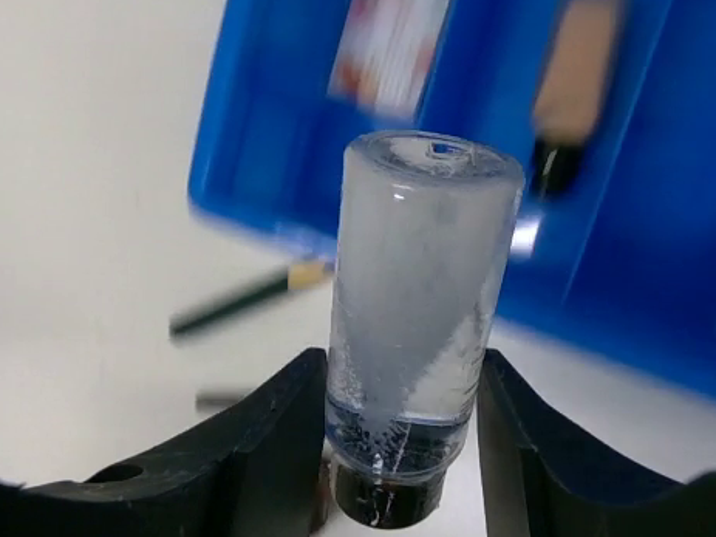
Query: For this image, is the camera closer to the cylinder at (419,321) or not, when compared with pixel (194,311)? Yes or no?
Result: yes
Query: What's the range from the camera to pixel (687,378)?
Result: 20.9cm
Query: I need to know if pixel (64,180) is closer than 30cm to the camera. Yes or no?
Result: no
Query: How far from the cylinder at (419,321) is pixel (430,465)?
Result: 3.5cm
